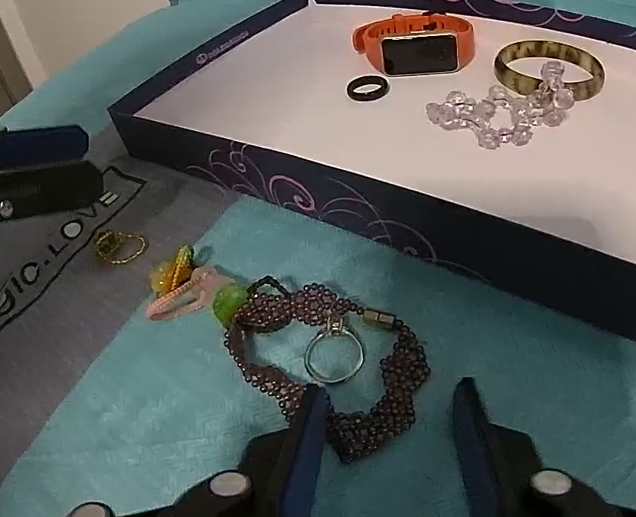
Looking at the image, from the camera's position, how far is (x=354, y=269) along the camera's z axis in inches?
6.41

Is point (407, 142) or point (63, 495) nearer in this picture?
point (63, 495)

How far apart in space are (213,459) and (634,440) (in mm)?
120

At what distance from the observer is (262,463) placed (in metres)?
0.09

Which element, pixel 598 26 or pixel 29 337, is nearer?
pixel 29 337

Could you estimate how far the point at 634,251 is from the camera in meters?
0.14

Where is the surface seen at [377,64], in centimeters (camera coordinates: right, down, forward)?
(3.1, -11.1, 25.1)

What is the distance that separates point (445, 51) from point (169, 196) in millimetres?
162

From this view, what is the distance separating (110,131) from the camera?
29.6 centimetres

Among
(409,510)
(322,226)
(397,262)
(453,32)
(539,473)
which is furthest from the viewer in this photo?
(453,32)

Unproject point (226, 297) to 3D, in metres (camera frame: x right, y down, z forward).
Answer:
(-0.031, 0.013, 0.155)

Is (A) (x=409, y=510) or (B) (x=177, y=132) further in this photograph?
(B) (x=177, y=132)

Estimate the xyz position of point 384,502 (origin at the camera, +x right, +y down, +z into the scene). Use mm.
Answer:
(16, 63, 108)

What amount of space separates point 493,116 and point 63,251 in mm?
221

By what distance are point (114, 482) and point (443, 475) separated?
102mm

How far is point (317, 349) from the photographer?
14.5 cm

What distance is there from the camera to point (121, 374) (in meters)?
0.16

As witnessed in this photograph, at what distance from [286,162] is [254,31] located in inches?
7.45

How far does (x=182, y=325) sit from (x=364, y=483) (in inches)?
3.45

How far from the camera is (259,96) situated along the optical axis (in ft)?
0.87

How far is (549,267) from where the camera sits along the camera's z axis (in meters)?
0.12

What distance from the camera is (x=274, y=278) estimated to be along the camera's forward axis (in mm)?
165

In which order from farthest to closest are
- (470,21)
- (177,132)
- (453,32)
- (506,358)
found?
(470,21) → (453,32) → (177,132) → (506,358)
